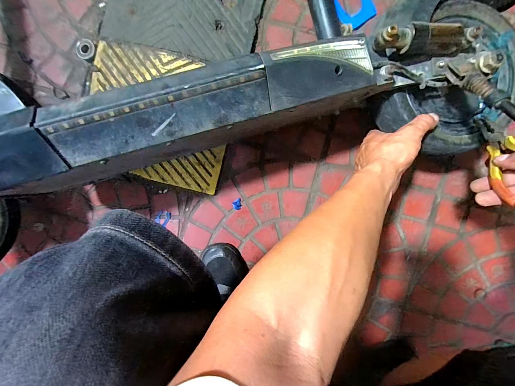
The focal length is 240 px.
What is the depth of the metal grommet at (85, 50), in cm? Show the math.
Opposite edges: (85, 38), (85, 61)
Physical size: about 4.7 cm
Apparent size = 61 - 38 = 23 px
Distance from the camera = focal length * physical size / apparent size = 240 * 4.7 / 23 = 49.0 cm
